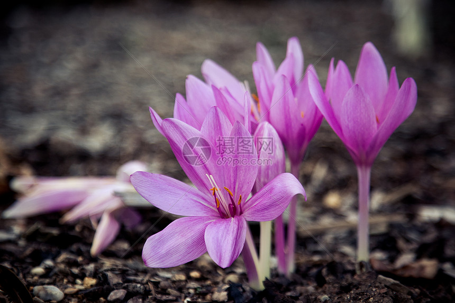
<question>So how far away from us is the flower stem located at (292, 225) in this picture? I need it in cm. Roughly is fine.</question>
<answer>From the viewpoint of this photo, the flower stem located at (292, 225) is 34 cm away.</answer>
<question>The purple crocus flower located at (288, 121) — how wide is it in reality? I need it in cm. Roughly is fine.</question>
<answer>The purple crocus flower located at (288, 121) has a width of 4 cm.</answer>
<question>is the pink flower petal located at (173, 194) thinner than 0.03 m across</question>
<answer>Yes</answer>
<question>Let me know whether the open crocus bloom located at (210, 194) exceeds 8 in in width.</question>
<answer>No</answer>
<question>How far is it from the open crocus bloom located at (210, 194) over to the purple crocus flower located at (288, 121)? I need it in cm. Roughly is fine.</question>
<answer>In the real scene, the open crocus bloom located at (210, 194) and the purple crocus flower located at (288, 121) are separated by 7 cm, point to point.</answer>
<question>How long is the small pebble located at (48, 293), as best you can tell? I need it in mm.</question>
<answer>A ruler laid along the small pebble located at (48, 293) would read about 20 mm.</answer>
